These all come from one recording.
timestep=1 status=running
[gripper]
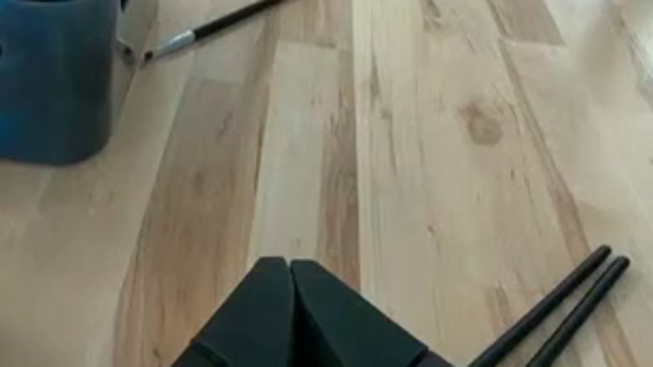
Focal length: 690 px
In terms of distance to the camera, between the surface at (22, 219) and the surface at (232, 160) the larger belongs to the surface at (232, 160).
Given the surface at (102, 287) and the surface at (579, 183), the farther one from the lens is the surface at (579, 183).
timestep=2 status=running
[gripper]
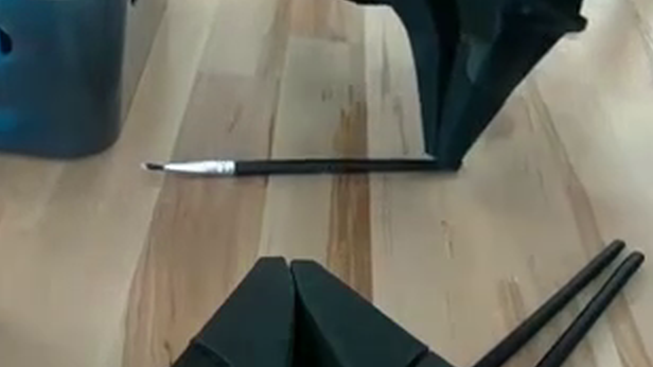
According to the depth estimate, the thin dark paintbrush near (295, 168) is 12 in from the camera.
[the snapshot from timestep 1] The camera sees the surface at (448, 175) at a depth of 13 in.
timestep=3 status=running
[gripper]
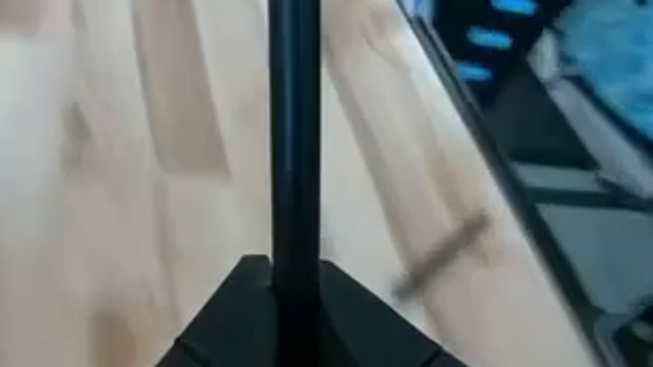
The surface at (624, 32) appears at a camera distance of 88 in.
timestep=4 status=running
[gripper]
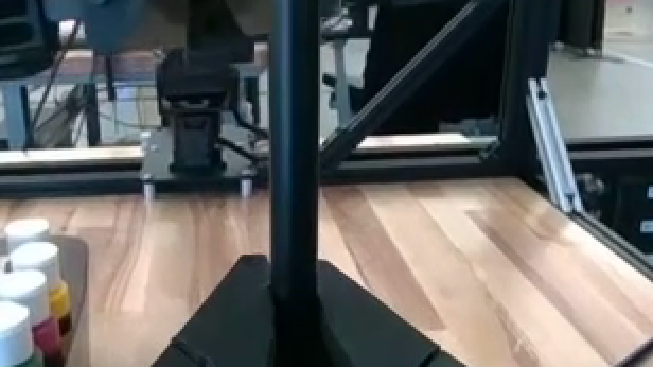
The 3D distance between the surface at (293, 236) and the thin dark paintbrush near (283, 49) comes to 1 in.
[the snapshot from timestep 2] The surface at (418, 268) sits 11 in from the camera.
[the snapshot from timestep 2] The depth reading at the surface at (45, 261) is 10 in.
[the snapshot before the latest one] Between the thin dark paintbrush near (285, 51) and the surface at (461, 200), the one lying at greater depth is the surface at (461, 200).
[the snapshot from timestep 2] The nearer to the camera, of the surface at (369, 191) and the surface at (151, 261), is the surface at (151, 261).
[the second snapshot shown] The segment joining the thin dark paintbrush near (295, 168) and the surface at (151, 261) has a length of 3 in.
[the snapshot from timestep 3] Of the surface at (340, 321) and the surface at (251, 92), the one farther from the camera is the surface at (251, 92).
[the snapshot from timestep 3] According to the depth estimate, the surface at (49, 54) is 15 in from the camera.
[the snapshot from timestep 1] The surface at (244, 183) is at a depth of 12 in.
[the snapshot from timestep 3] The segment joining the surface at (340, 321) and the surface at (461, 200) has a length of 14 in.
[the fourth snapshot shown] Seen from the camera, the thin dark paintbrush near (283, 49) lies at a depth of 3 in.
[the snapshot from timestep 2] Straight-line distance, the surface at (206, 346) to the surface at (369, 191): 9 in.
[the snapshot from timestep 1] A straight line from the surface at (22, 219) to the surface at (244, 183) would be 4 in long.
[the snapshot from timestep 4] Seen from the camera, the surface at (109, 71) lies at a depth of 68 in.
